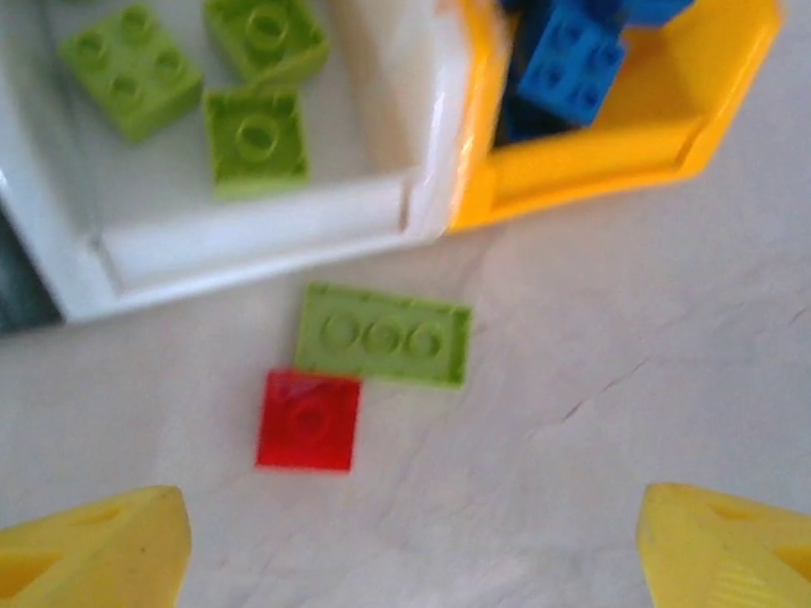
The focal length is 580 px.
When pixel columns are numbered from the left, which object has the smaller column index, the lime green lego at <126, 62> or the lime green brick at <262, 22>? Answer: the lime green lego
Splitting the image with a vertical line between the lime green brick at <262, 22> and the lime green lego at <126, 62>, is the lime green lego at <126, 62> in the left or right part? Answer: left
